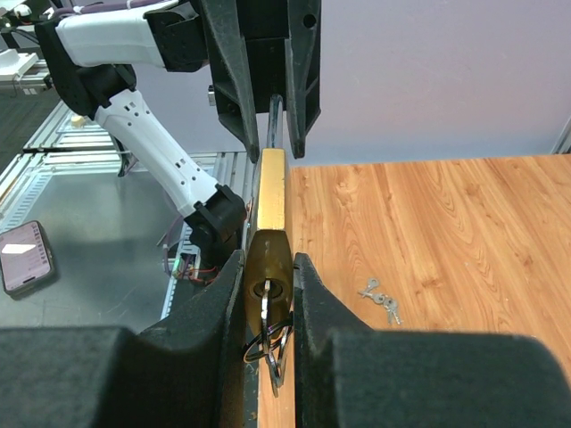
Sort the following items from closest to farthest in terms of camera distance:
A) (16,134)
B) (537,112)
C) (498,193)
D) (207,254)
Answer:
1. (207,254)
2. (498,193)
3. (537,112)
4. (16,134)

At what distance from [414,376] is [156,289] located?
2.193 ft

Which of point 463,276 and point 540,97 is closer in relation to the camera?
point 463,276

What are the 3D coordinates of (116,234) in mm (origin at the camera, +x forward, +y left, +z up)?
(742, 326, -40)

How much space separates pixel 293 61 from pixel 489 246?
605 millimetres

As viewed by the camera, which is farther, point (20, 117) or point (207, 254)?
point (20, 117)

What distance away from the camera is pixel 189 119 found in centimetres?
84.5

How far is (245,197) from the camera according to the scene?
0.80 meters

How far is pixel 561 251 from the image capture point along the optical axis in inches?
26.15

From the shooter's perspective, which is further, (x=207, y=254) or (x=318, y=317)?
(x=207, y=254)

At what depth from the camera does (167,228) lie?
0.75 meters

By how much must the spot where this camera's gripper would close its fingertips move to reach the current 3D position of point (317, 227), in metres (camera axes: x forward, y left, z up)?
(0.584, -0.065, -0.008)

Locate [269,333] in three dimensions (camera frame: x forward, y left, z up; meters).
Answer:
(0.120, 0.005, -0.037)

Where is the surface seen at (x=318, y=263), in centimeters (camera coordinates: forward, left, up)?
(67.5, -5.7, -8.7)

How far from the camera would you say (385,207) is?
762mm

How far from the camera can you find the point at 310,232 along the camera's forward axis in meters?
0.73

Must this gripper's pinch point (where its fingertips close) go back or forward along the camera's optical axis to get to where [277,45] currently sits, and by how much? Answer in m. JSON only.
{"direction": "forward", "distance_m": 0.095}

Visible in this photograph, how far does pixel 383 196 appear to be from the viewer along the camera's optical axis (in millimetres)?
784

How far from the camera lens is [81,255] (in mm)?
710

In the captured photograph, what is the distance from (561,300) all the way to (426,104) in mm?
446

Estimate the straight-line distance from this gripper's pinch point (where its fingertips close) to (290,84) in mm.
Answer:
114

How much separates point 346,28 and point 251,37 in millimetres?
533

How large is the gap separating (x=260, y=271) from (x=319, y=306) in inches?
1.23

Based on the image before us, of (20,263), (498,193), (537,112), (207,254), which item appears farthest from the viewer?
(537,112)

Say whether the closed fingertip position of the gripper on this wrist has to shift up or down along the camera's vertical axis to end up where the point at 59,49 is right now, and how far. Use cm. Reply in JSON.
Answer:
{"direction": "up", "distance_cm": 21.8}

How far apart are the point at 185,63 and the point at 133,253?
43.9 centimetres

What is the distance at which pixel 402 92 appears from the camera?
2.587 feet
